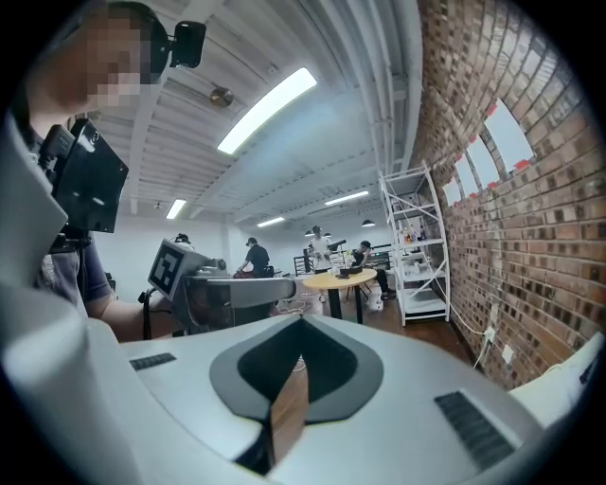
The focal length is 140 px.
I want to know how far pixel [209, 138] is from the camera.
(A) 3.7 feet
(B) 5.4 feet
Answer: B
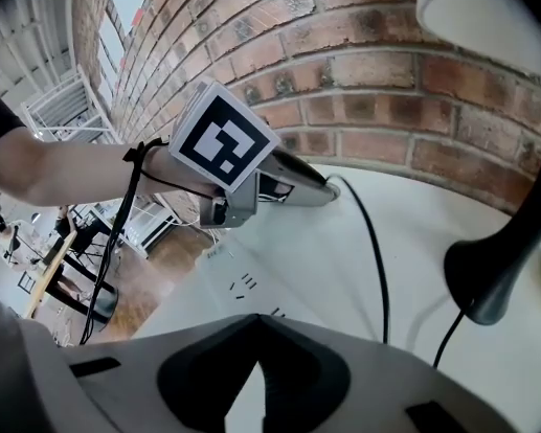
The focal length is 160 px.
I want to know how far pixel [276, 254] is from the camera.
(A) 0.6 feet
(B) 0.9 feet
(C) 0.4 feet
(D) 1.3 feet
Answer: A
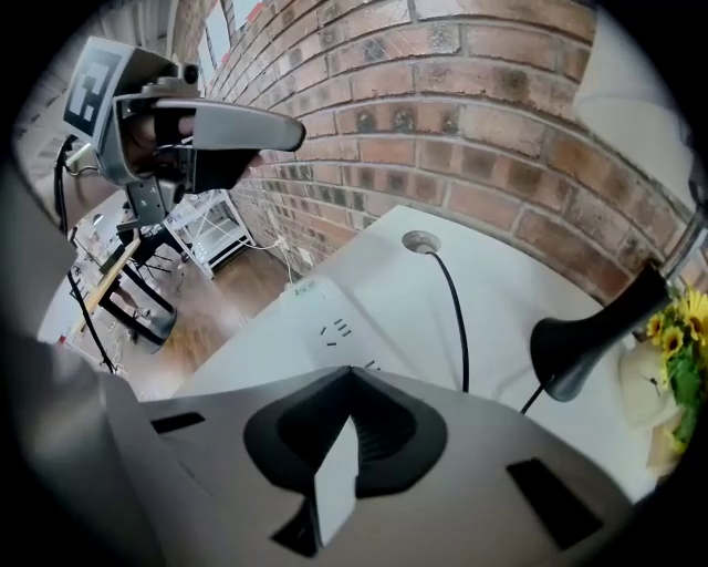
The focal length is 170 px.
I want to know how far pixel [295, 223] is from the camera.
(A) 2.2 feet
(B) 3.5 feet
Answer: A
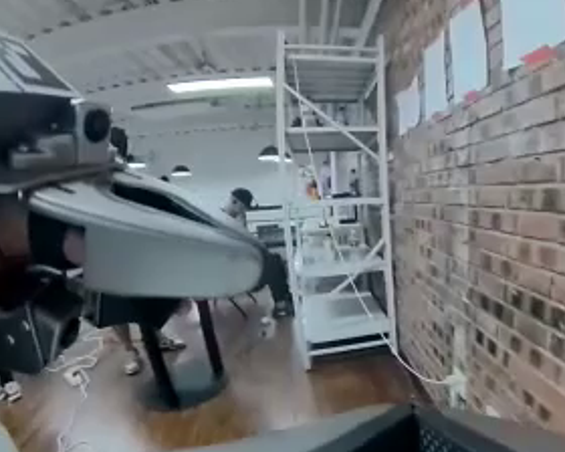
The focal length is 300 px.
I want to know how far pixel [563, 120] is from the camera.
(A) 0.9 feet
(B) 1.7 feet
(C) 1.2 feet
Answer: C
